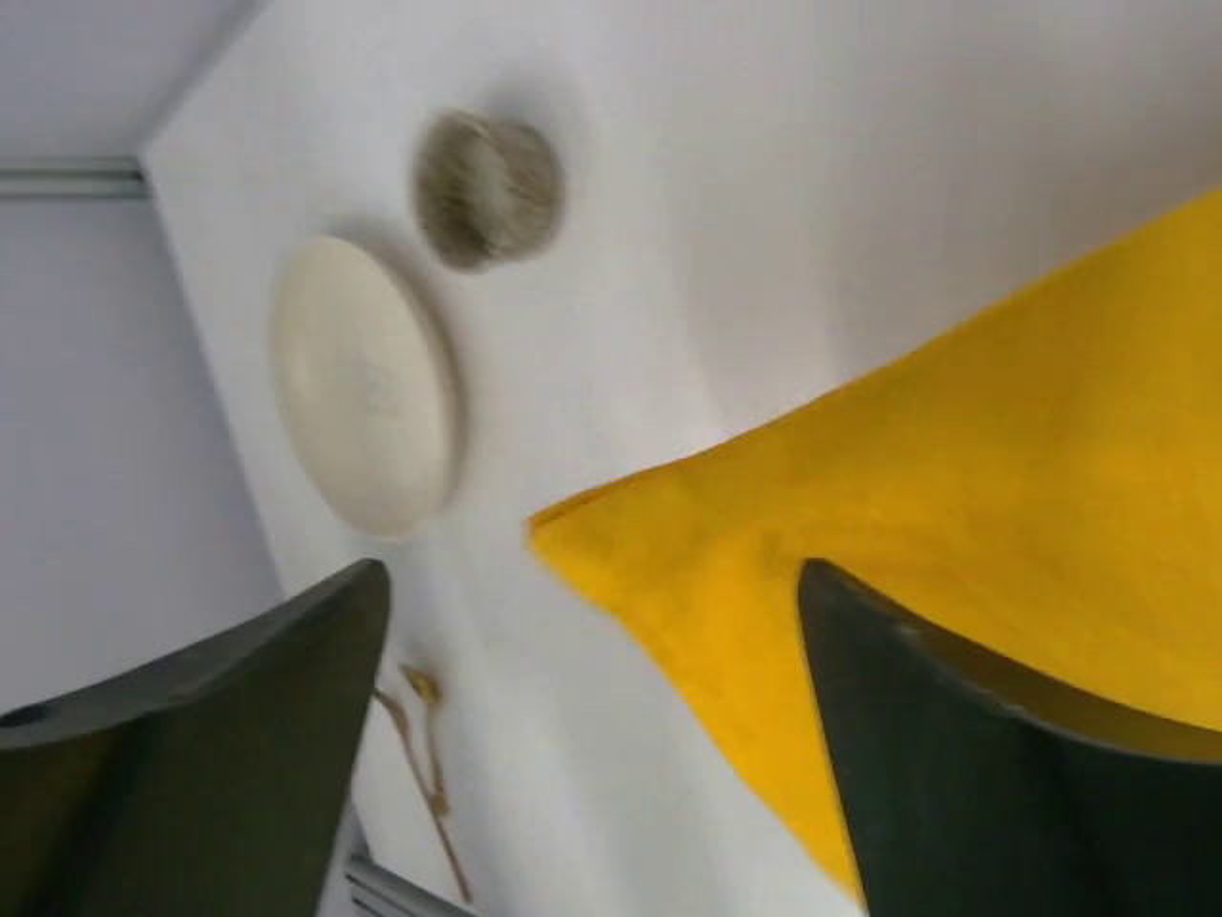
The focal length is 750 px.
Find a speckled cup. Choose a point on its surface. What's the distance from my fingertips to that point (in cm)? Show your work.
Where the fingertips would meet: at (591, 566), depth ≈ 14.9 cm
Speckled cup: at (485, 180), depth ≈ 38.3 cm
Forward = object depth − fingertip depth = 38.3 − 14.9 = 23.4 cm
Right of the fingertips ≈ -6.0 cm
Down from the fingertips ≈ -16.6 cm
Total distance = √(forward² + right² + down²) = √(23.4² + (-6.0)² + (-16.6)²) = 29.3 cm
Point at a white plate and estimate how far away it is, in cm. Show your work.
Position in the image: (358, 358)
Edge pixels: (305, 245), (419, 522)
Span in the image = √((419 − 305)² + (522 − 245)²) = 300 px
Actual span ≈ 21.1 cm
Distance = focal length × actual span / span in the image = 750 × 21.1 / 300 = 52.8 cm
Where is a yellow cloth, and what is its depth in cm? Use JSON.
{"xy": [1051, 478], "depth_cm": 24.4}
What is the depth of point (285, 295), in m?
0.559
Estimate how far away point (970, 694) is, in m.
0.081
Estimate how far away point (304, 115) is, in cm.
48.6
